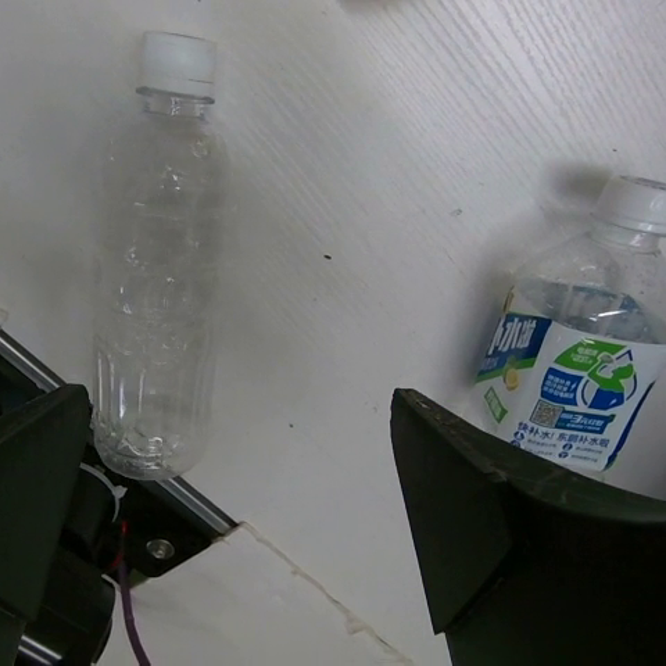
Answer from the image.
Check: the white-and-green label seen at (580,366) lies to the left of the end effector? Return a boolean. False
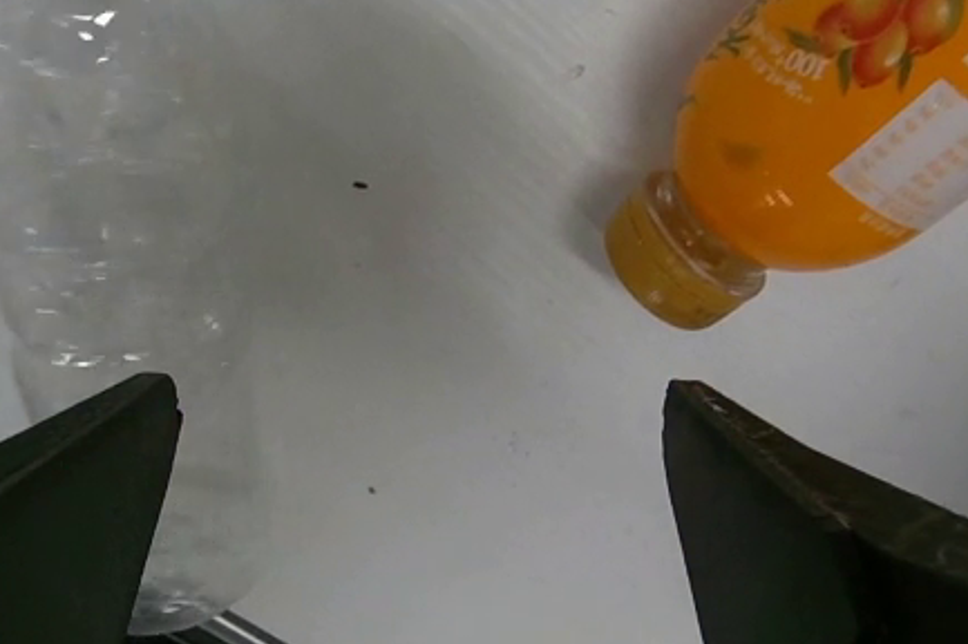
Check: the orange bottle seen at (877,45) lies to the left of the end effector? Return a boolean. False
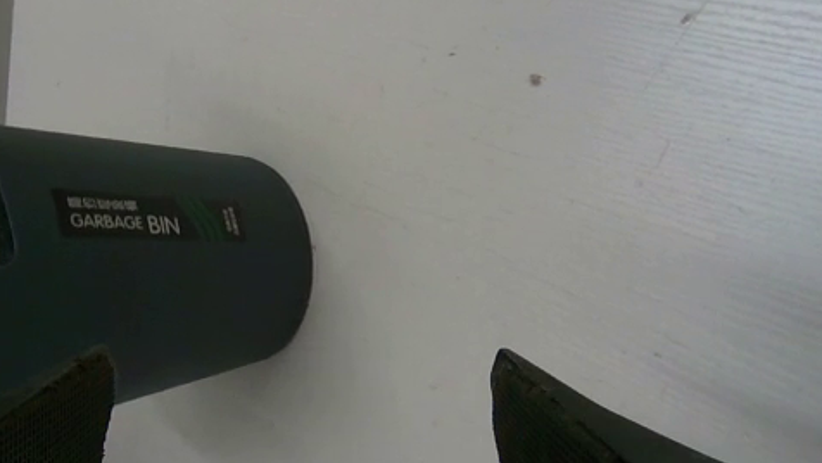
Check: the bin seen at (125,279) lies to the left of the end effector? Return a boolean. True
